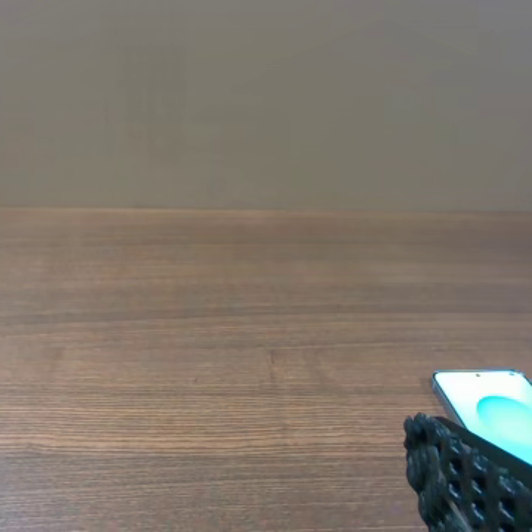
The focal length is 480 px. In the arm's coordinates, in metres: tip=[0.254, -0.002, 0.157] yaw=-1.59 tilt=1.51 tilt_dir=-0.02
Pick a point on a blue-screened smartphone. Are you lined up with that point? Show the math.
Blue-screened smartphone: at (492, 399)
Where the gripper would land, going straight down: below the image
Offset right in the image ≈ 0.212 m
Offset up in the image ≈ 0.178 m
Image right, in the arm's axes = (cos(yaw), sin(yaw)) = (cos(-1.59), sin(-1.59)) = (-0.019, -1.000)
Image up, in the arm's axes = (-sin(yaw), cos(yaw)) = (1.000, -0.019)
Move = offset right × image right + offset up × image up = 0.212 × (-0.019, -1.000) + 0.178 × (1.000, -0.019) = (0.174, -0.215) m
Goal = tip + move = (0.254, -0.002) + (0.174, -0.215) = (0.428, -0.217) m
Distance to move = √(0.174² + (-0.215)²) = 0.277 m
Lined up (within 0.02 m)? 0.277 ≥ 0.02, so no
